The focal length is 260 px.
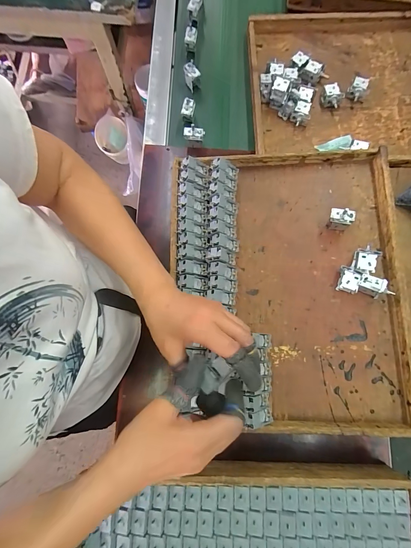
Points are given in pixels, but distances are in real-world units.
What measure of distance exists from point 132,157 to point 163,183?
488mm

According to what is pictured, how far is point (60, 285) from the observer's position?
24.3cm

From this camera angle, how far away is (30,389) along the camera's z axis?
0.223 meters

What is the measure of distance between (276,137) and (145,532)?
73.6 cm

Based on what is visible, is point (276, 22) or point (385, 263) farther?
point (276, 22)

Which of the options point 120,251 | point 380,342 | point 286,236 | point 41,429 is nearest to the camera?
point 41,429

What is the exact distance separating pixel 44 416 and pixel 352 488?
1.348 feet

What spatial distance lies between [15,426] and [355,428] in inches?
16.75

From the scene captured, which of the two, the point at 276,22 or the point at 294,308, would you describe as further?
the point at 276,22

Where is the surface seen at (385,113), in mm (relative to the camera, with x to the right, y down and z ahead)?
(394, -339, 563)

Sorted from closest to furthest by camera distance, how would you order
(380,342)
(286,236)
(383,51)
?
(380,342)
(286,236)
(383,51)

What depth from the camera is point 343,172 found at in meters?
0.497

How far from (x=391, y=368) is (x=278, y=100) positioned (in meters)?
0.577

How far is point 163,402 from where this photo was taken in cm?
24.7

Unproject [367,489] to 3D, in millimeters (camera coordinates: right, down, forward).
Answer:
(236, 315, 326)

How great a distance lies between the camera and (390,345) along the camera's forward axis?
402 mm

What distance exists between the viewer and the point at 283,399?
1.336 feet

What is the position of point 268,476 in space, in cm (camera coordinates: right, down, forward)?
(9.6, 30.4, 34.9)

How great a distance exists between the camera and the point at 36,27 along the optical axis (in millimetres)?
694

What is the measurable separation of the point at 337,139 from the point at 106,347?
603mm

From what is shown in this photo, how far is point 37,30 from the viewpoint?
27.55 inches

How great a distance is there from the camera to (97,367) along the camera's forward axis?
14.92 inches
